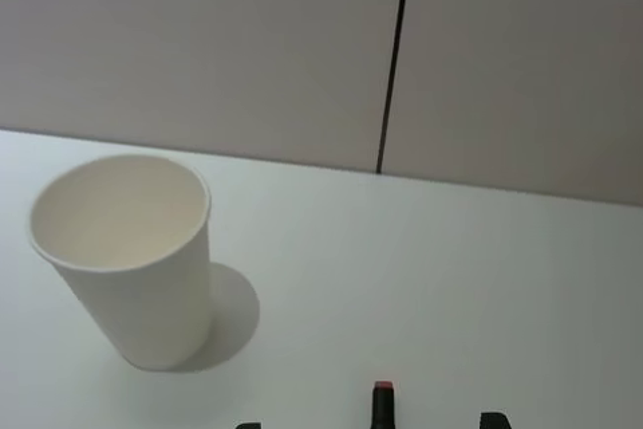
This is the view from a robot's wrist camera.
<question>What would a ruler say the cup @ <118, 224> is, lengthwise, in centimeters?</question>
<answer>It measures roughly 11.7 centimeters.</answer>
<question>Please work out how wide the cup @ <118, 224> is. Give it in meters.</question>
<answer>0.075 meters or so.</answer>
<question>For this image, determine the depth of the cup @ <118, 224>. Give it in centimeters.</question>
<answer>Around 31.4 centimeters.</answer>
